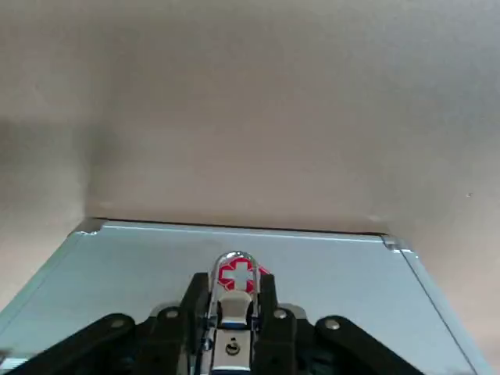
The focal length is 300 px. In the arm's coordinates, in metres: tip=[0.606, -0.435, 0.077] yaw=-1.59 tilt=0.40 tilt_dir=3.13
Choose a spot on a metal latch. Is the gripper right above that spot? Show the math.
Metal latch: at (232, 312)
Where the gripper would land: (235, 290)
Error right in the picture ~ -0.001 m
Error up in the picture ~ -0.002 m
Picture right, in the arm's axes = (cos(yaw), sin(yaw)) = (cos(-1.59), sin(-1.59)) = (-0.019, -1.000)
Picture up, in the arm's axes = (-sin(yaw), cos(yaw)) = (1.000, -0.019)
Move = error right * picture right + error up * picture up = -0.001 * (-0.019, -1.000) + (-0.002) * (1.000, -0.019) = (-0.002, 0.001) m
Target = tip + move = (0.606, -0.435) + (-0.002, 0.001) = (0.604, -0.434) m
Distance to move = sqrt((-0.002)**2 + 0.001**2) = 0.002 m
Lined up (within 0.02 m)? 0.002 < 0.02, so yes
